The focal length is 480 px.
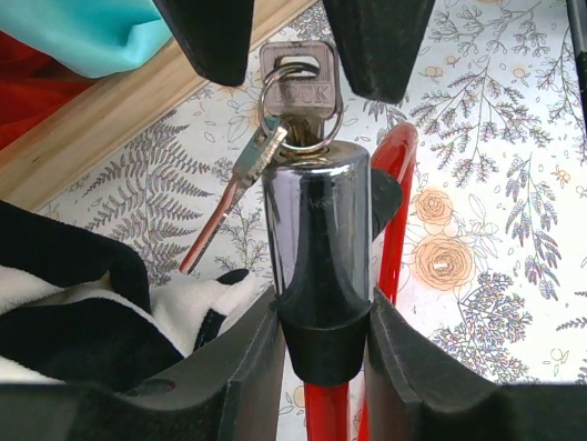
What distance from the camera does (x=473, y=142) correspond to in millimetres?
350

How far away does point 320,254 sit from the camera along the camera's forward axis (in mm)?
105

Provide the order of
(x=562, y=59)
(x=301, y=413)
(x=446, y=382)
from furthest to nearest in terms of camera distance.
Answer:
(x=562, y=59)
(x=301, y=413)
(x=446, y=382)

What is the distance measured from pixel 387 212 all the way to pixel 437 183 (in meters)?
0.215

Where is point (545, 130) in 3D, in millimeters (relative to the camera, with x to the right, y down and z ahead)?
(190, -68, 345)

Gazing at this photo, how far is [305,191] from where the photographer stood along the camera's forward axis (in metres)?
0.099

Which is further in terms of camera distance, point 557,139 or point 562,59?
point 562,59

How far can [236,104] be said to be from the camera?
15.52 inches

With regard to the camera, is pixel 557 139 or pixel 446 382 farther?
pixel 557 139

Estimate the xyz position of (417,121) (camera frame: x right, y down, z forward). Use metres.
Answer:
(0.096, -0.076, 0.364)

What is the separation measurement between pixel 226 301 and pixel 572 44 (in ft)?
1.112

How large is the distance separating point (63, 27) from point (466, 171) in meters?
0.273

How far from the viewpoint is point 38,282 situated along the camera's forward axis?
0.265 metres

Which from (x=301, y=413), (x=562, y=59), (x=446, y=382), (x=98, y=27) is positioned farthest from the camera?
(x=562, y=59)

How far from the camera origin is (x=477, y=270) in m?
0.312

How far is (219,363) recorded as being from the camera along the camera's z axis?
0.088m

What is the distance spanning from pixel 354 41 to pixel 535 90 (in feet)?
1.115

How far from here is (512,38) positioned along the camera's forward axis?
38.4 centimetres

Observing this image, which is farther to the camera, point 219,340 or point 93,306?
point 93,306

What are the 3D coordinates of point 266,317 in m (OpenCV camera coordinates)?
(-0.006, 0.023, 0.114)

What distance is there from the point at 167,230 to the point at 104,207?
2.17 inches

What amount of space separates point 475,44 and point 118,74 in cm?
27.9

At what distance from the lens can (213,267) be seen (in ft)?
1.115
